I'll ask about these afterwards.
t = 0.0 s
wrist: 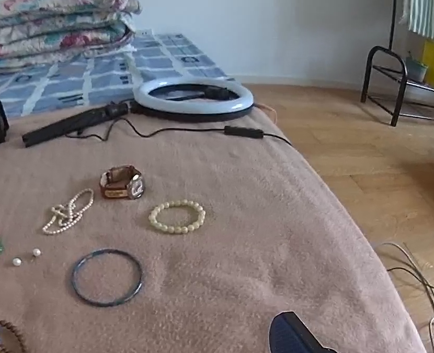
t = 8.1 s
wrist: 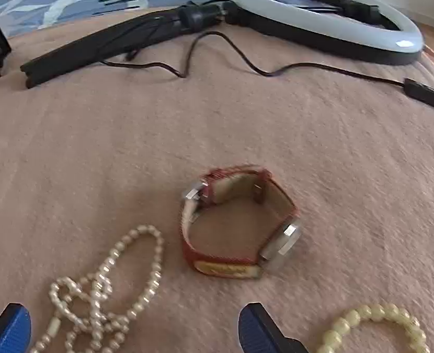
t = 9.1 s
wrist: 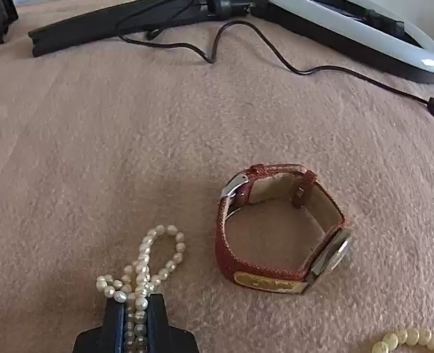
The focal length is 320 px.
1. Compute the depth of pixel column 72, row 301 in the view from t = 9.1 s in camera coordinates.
109 millimeters
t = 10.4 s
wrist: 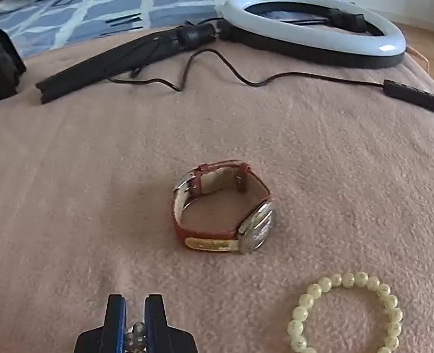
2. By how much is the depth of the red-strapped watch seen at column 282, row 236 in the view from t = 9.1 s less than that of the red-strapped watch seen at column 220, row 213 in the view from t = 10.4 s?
50 millimeters
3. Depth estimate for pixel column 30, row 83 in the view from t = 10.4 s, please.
338 millimeters
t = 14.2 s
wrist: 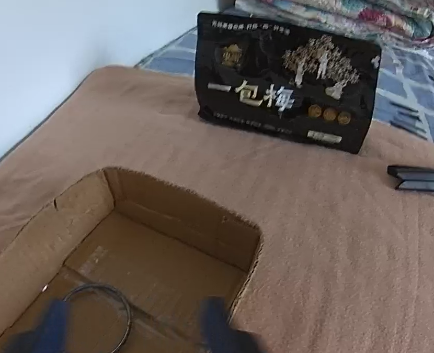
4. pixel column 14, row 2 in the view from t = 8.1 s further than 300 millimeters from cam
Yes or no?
yes
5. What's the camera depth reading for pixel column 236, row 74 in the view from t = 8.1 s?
257 millimeters
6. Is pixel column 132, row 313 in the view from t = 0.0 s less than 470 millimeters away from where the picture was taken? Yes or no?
yes
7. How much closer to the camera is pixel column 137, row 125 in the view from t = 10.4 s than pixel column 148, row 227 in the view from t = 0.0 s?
92 millimeters
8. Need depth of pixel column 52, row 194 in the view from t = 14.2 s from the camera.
339 millimeters
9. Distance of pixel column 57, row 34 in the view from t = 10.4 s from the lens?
500 millimeters
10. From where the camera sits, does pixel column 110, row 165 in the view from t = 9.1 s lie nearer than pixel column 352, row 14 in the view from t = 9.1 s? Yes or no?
yes
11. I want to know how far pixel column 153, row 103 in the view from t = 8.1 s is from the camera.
231 millimeters
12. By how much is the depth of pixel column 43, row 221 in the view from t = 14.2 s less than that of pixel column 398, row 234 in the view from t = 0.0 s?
634 millimeters
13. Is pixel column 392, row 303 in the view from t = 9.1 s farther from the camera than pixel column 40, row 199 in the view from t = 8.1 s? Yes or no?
no
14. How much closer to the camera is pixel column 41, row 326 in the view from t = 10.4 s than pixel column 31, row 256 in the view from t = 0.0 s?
156 millimeters
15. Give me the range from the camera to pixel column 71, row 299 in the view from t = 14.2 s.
243 millimeters
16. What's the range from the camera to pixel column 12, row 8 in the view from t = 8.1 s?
506 millimeters
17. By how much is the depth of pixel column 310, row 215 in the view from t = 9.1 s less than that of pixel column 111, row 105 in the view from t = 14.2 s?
338 millimeters
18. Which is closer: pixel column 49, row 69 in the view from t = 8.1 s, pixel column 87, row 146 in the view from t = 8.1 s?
pixel column 87, row 146 in the view from t = 8.1 s
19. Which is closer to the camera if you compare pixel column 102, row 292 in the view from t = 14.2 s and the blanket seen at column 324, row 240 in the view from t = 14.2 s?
pixel column 102, row 292 in the view from t = 14.2 s
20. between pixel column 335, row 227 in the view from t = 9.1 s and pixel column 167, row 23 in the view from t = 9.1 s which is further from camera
pixel column 167, row 23 in the view from t = 9.1 s
